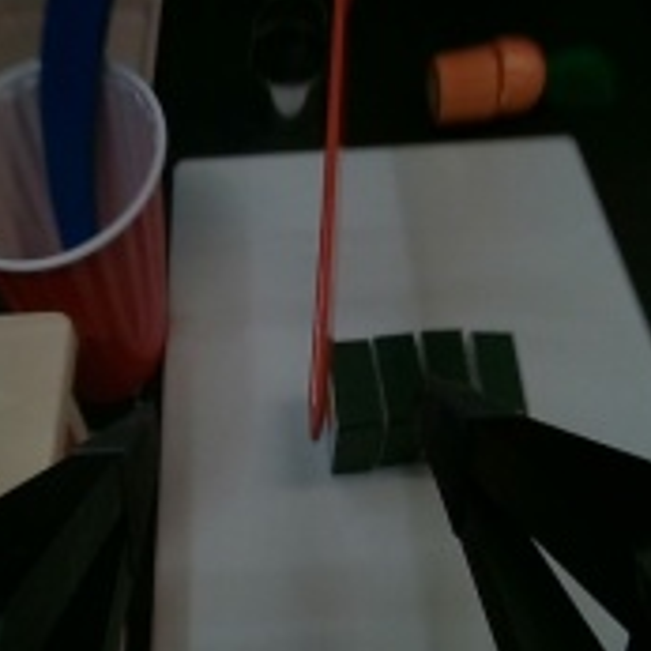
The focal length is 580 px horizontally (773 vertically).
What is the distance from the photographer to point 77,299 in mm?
230

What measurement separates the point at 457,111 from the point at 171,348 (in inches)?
9.09

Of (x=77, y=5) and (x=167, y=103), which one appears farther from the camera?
(x=167, y=103)

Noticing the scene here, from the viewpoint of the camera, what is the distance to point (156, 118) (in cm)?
24.9

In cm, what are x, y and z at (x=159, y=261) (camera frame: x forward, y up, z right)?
(27.4, 2.3, -8.0)

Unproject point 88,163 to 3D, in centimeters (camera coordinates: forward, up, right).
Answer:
(26.5, 5.7, -11.2)

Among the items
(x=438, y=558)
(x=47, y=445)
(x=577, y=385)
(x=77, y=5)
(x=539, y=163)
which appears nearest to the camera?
(x=47, y=445)

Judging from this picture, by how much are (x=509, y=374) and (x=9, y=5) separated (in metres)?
0.453

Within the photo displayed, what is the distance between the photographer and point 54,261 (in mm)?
212

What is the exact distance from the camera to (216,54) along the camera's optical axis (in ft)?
1.477

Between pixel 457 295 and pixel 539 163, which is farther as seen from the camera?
pixel 539 163

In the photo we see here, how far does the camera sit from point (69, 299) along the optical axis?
0.748 feet

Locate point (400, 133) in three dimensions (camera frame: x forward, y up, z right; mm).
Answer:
(418, 102, 53)

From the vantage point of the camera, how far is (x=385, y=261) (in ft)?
1.176

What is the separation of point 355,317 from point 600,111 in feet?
0.776

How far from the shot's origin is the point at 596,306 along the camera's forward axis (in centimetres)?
35.2

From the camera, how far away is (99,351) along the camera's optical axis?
0.863 ft

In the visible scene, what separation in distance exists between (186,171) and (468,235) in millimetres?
187

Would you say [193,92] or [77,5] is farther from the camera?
[193,92]

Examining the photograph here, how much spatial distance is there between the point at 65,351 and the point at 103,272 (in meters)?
0.042

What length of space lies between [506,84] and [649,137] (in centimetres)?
11.0

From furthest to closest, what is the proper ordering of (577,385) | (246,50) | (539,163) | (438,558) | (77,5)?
(246,50) → (539,163) → (577,385) → (438,558) → (77,5)

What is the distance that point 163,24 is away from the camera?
466 mm
